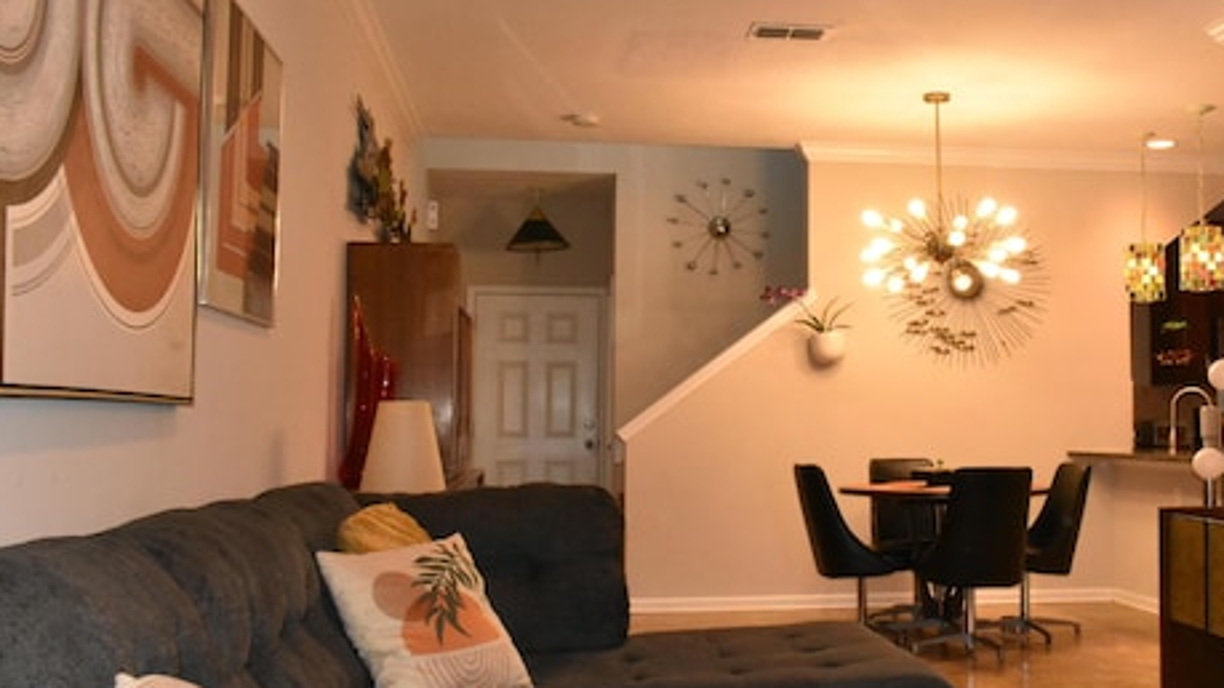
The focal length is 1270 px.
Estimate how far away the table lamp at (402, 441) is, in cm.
393.0
